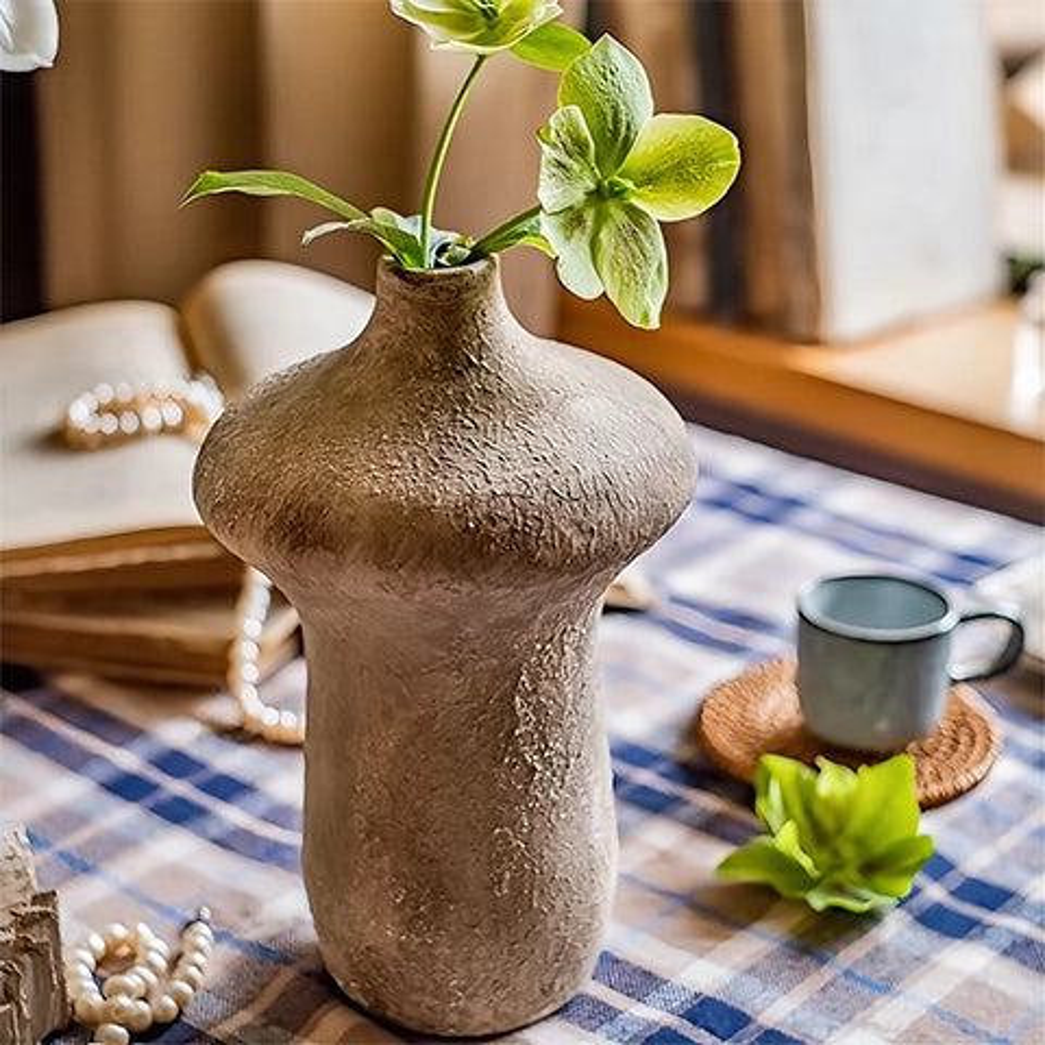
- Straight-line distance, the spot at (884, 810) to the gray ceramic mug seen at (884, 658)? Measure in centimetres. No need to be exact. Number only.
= 7
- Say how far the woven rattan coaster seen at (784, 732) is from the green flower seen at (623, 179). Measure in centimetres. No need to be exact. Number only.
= 31
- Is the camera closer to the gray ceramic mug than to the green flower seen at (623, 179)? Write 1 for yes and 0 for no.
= 0
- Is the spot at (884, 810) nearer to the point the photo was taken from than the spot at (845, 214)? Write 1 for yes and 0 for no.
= 1
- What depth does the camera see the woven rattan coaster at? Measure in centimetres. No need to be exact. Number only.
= 113
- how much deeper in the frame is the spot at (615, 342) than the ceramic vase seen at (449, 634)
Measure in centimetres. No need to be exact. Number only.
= 71
